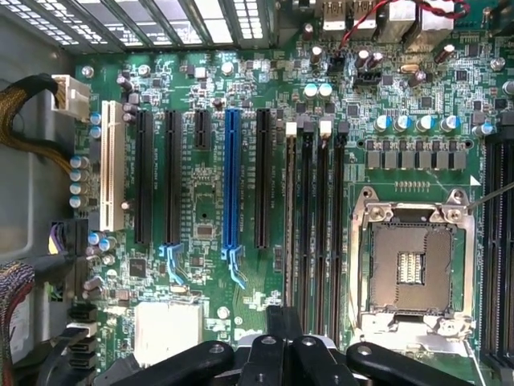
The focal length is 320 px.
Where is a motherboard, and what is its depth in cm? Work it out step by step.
Location: (306, 174)
Opposite edges: (72, 192), (481, 206)
Span in pixels = √((481 - 72)² + (206 - 192)²) = 409 px
True span ≈ 27.0 cm
Depth = focal length × true span / span in pixels = 320 × 27.0 / 409 = 21.1 cm
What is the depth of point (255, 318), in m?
0.214
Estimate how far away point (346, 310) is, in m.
0.206
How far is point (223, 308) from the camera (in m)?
0.215
